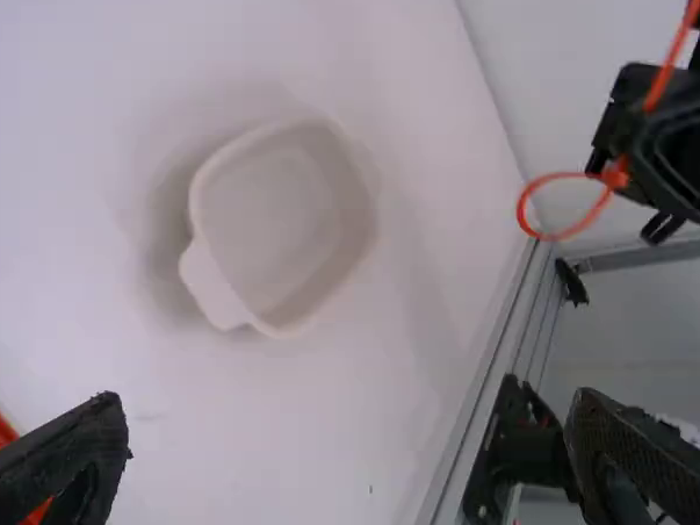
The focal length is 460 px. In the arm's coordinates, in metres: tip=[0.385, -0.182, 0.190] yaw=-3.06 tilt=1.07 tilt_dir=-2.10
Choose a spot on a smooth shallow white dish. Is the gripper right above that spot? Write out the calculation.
Smooth shallow white dish: pixel (282, 217)
Going straight down, the gripper lands at: (48, 413)
Gap right in the image ≈ 0.148 m
Gap up in the image ≈ 0.158 m
Image right, in the arm's axes = (cos(yaw), sin(yaw)) = (cos(-3.06), sin(-3.06)) = (-0.997, -0.082)
Image up, in the arm's axes = (-sin(yaw), cos(yaw)) = (0.082, -0.997)
Move = gap right · image right + gap up · image up = 0.148 · (-0.997, -0.082) + 0.158 · (0.082, -0.997) = (-0.135, -0.170) m
Goal = tip + move = (0.385, -0.182) + (-0.135, -0.170) = (0.250, -0.352) m
Length of the move = √((-0.135)² + (-0.170)²) = 0.217 m
Lined up (within 0.02 m)? 0.217 ≥ 0.02, so no
